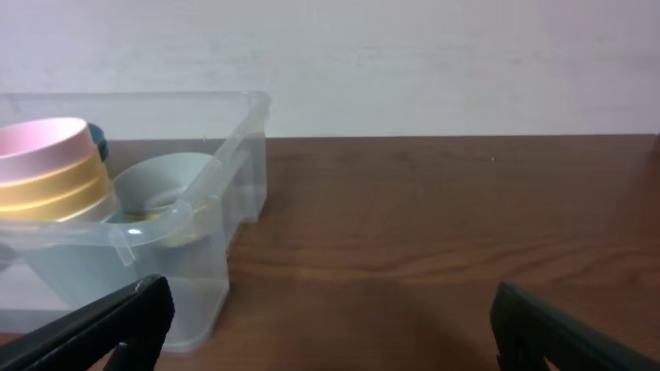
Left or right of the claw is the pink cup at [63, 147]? left
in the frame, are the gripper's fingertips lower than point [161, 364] no
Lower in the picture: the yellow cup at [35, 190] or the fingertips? the fingertips
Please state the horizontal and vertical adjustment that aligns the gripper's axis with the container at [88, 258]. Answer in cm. left by 14.3 cm; down by 5.1 cm
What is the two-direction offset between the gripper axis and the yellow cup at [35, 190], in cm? left by 19.0 cm; down by 2.2 cm
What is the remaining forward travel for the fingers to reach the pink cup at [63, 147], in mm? around 137 mm
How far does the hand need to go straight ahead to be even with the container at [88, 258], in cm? around 8.9 cm
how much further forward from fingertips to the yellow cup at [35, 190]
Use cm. around 12.0 cm
